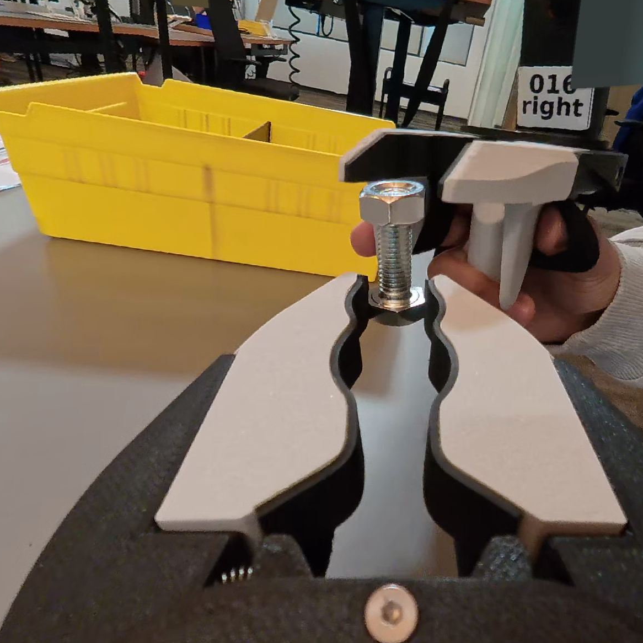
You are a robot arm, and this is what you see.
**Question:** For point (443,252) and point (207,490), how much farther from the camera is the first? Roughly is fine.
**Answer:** Estimated 14 cm.

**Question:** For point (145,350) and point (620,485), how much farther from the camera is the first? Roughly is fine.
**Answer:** Estimated 22 cm.

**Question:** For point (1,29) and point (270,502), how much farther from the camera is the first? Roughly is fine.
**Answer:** Estimated 202 cm.

